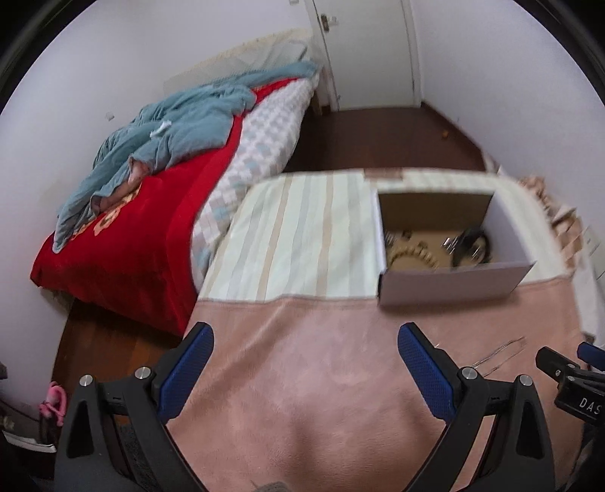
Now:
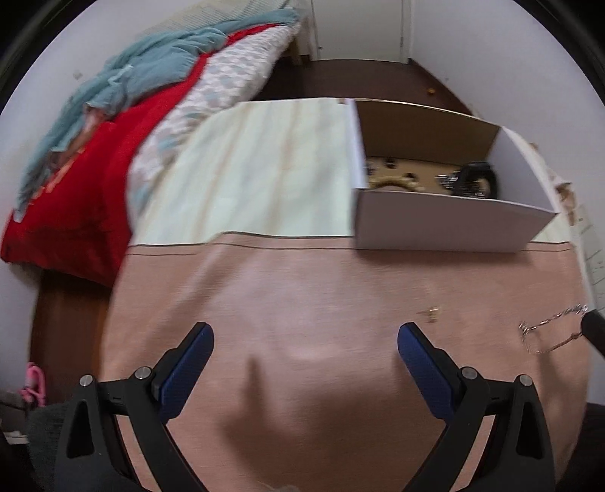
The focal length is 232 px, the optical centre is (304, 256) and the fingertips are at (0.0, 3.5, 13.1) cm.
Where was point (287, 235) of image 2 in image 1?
[332, 298]
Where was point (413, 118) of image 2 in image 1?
[422, 199]
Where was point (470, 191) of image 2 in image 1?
[469, 250]
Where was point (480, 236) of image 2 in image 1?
[470, 291]
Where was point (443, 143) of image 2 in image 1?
[447, 215]
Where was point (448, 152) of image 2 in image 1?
[452, 220]
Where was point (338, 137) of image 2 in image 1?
[366, 214]
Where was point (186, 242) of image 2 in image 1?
[253, 300]
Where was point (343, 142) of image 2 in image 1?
[370, 220]
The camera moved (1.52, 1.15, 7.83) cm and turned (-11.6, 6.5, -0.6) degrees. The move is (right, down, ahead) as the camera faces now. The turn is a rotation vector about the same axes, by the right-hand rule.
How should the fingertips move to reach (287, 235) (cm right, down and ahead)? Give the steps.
Match in image 1: (332, 298)
Lens distortion: small
Corrected for the turn = (332, 298) rotated by (11.6, -6.5, 0.6) degrees = (305, 251)
Disparity in x = 305 - 287 = 18 px
Pixels from centre = 305 - 304 = 1 px
Depth = (focal length · move right - pixels from centre · move ahead) / disparity = (232 · 1.52 - 1 · 7.83) / 18 = (352.64 - 7.83) / 18 = 344.81 / 18 = 19.2 cm
Right of the camera = (x - centre x) · depth / focal length = (287 - 304) · 19.2 / 232 = -1.4 cm
Down from the camera = (y - centre y) · depth / focal length = (235 - 256) · 19.2 / 232 = -1.7 cm
From the fingertips = (right, down, depth) - fingertips = (-1.4, -1.7, 19.2) - (0.0, 3.5, 13.1) = (-1.4, -5.2, 6.1) cm
Between the fingers? no
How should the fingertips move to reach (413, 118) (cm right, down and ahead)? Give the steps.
Match in image 1: (422, 199)
Lens distortion: too large to triangulate
Estimated depth ≈ 17.7 cm
Right of the camera ≈ 10.6 cm
Down from the camera ≈ -13.4 cm
From the fingertips = (right, down, depth) - fingertips = (10.6, -13.4, 17.7) - (0.0, 3.5, 13.1) = (10.6, -16.9, 4.6) cm
Between the fingers? no
